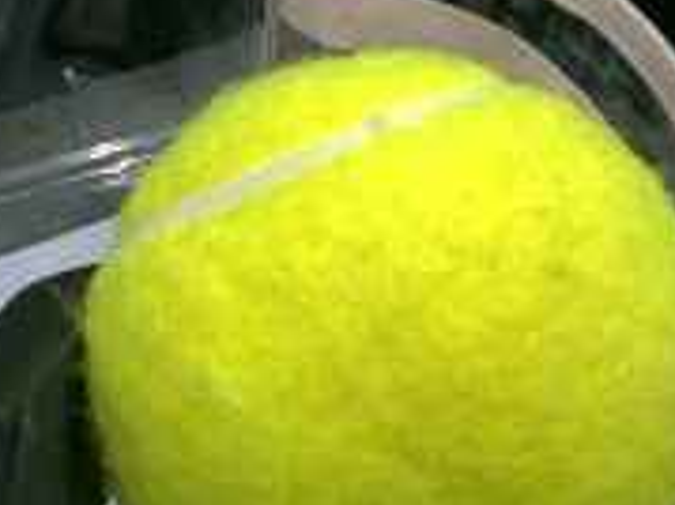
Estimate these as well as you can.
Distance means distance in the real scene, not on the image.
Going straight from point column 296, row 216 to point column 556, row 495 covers 3.2 cm.
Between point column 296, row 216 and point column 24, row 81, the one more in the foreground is point column 296, row 216.
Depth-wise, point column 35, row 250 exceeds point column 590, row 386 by 32.7 cm.
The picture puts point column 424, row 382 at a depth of 6.4 cm.
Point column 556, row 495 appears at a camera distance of 6.8 cm.
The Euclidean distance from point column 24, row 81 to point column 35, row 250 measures 11.9 cm.
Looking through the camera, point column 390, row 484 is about 6.6 cm away.
